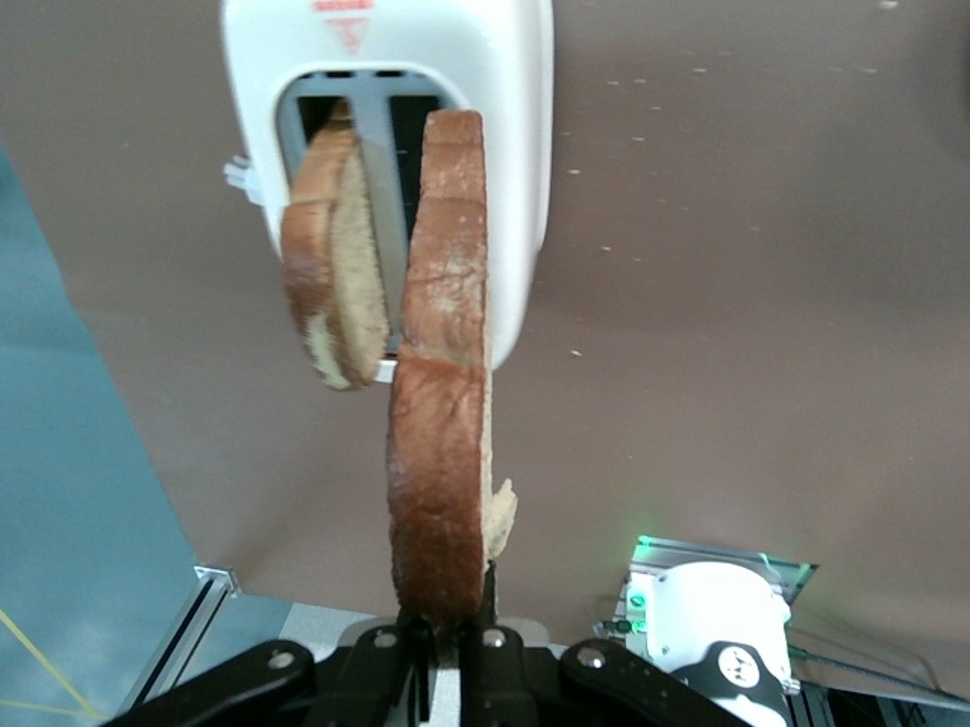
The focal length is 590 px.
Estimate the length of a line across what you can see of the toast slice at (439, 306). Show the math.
Real size ≈ 13.0 cm
Opposite edges: (428, 119), (459, 622)
Apparent size = √((459 - 428)² + (622 - 119)²) = 504 px
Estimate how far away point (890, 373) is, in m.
0.479
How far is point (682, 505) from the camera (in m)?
0.609
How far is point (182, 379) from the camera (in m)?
0.594
